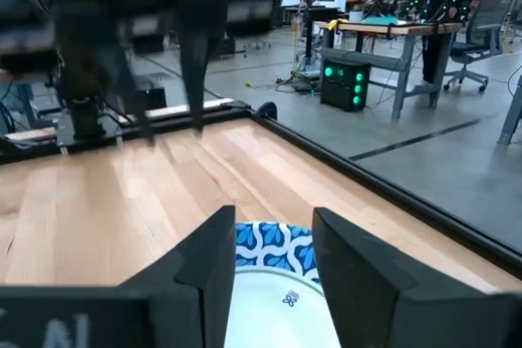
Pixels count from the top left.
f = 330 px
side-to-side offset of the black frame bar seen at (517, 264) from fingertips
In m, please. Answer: right 0.272 m
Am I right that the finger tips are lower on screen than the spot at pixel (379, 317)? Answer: no
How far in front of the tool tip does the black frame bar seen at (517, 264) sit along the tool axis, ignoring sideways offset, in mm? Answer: 178 mm
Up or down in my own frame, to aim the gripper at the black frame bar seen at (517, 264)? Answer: down
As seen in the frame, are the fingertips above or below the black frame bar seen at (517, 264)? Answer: above
